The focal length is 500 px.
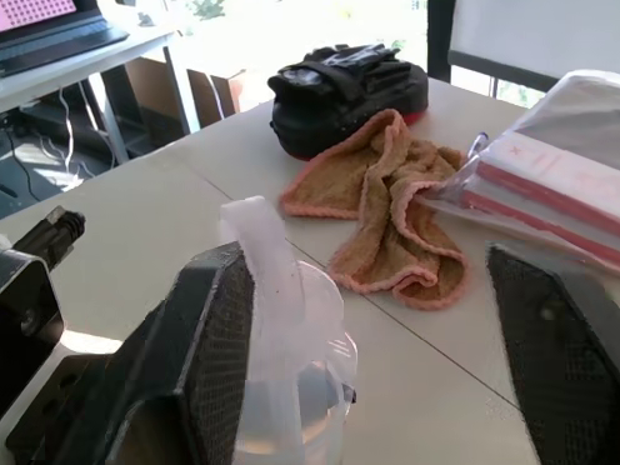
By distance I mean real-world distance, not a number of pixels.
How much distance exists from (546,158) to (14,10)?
1485mm

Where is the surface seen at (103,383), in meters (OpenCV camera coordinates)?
(-0.026, 0.019, 0.062)

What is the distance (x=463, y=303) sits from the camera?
0.419m

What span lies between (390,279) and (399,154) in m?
0.184

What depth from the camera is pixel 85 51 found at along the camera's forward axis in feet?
4.388

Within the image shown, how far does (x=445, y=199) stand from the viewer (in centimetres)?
48.0

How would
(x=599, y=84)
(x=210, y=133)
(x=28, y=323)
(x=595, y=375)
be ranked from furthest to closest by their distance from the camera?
(x=210, y=133), (x=599, y=84), (x=28, y=323), (x=595, y=375)

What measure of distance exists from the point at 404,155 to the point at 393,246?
0.138 m

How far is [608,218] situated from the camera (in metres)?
0.397

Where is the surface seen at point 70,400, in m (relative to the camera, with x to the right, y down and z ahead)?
(-0.079, 0.055, 0.163)

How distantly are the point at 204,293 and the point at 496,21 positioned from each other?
105.6cm

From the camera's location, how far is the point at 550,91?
0.569 metres

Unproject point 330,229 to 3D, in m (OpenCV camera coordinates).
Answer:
(0.022, -0.003, 0.521)

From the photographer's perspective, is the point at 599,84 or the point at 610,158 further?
the point at 599,84

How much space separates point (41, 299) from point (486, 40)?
3.409 ft

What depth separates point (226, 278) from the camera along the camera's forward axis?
82mm

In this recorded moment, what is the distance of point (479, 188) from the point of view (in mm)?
467

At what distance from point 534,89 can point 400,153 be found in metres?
0.540

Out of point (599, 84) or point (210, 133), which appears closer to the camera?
point (599, 84)

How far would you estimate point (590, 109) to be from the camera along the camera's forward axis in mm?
514

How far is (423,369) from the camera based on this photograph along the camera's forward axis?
1.223ft

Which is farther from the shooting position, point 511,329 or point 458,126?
point 458,126

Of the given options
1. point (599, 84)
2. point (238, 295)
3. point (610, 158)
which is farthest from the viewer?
point (599, 84)
